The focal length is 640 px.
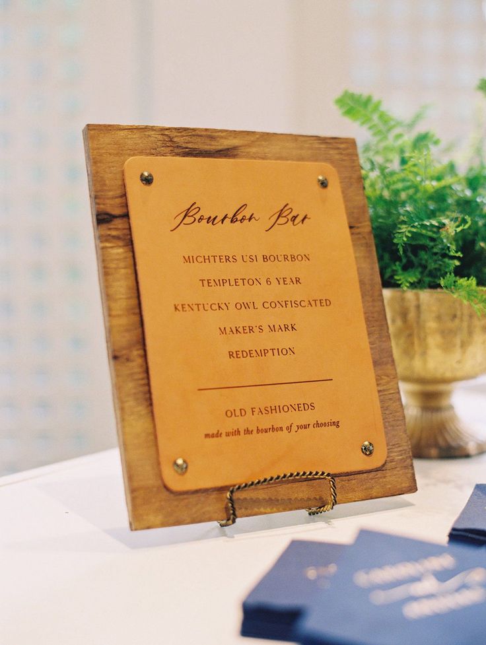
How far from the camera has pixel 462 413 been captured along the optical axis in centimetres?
97

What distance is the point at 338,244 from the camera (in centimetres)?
64

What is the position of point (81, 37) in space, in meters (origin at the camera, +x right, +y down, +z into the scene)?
(-0.42, -0.75, 1.68)

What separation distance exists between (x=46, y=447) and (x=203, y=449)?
1.38 meters

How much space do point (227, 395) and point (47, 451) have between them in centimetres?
138

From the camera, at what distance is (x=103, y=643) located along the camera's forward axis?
0.39 meters

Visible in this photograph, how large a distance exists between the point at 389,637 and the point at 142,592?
0.64 feet

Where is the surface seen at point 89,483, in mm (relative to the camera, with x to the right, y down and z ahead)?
(-167, 175, 691)

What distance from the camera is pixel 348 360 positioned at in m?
0.61

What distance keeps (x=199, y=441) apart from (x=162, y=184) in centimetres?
23

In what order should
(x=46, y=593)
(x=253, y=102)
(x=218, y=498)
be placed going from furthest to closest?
(x=253, y=102) > (x=218, y=498) > (x=46, y=593)

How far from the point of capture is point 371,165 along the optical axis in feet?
2.55

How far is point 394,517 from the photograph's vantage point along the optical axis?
0.58 m

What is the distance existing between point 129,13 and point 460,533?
154 centimetres

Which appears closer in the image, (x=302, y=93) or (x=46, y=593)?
(x=46, y=593)

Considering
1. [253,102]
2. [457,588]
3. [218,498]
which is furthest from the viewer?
[253,102]

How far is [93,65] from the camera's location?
5.43 feet

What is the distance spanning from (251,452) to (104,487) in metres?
0.21

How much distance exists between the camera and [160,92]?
5.02 ft

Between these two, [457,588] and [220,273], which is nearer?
[457,588]

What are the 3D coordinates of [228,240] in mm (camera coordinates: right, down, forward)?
(-13, -77, 597)

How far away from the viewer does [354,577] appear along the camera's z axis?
0.37 metres

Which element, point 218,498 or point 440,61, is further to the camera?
point 440,61
